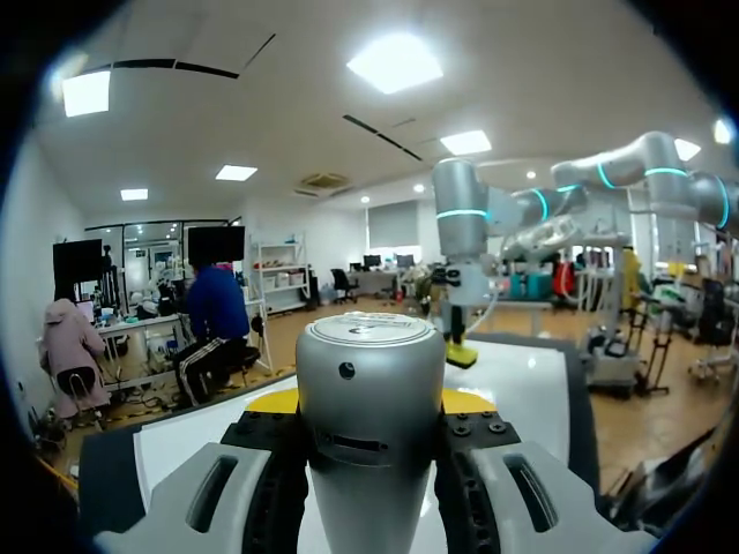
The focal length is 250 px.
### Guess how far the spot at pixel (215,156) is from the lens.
254 centimeters

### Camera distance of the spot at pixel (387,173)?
418 centimeters

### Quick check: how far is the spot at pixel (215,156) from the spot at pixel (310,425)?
382 centimeters

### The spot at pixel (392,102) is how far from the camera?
197 centimeters

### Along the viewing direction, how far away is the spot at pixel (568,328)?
257 centimeters

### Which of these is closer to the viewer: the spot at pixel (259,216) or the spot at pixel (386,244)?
the spot at pixel (259,216)

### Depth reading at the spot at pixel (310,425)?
7 centimeters

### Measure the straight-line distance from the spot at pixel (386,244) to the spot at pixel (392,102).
401 centimeters

